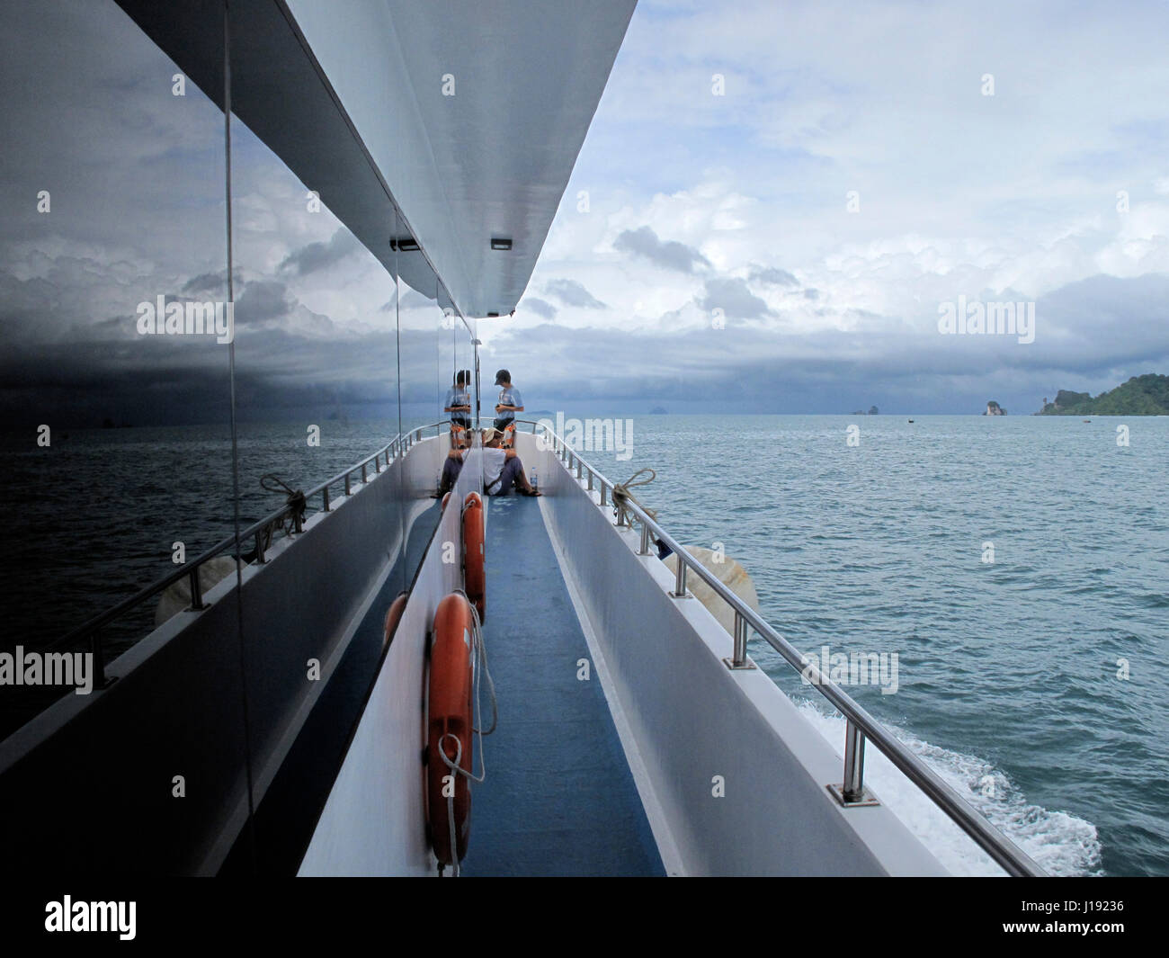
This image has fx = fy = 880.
Q: I want the one farther from the camera, point [43, 624] or point [590, 2].
A: point [590, 2]
Q: Depth reading at point [527, 821]?
A: approximately 2.52 m
Q: Determine whether the orange life ring at [450, 728] is located at a distance greater than 2.8 m from the camera.
A: no
Q: In this photo, does point [9, 622] lie less than 0.47 m from the point the shot was taken from?
A: no
